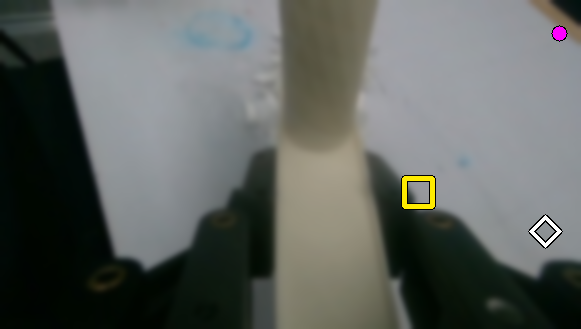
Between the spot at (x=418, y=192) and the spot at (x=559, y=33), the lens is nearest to the spot at (x=418, y=192).
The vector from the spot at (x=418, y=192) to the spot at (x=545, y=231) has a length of 10 centimetres.
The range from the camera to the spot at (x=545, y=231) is 20 centimetres.
